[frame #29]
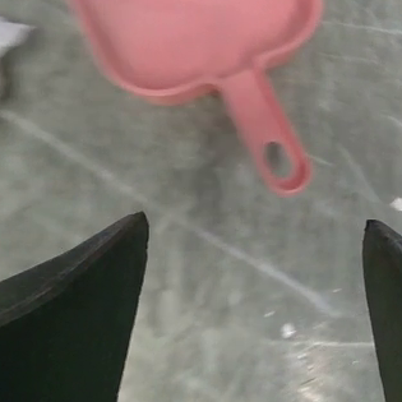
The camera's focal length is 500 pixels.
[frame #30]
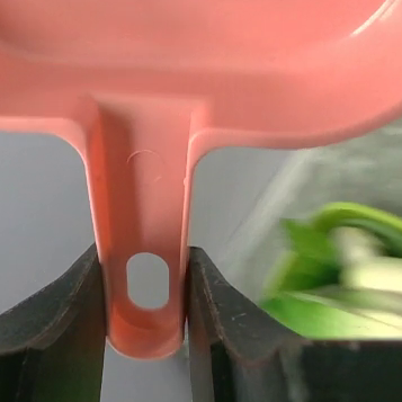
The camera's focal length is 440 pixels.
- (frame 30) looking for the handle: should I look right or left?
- left
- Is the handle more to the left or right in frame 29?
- right
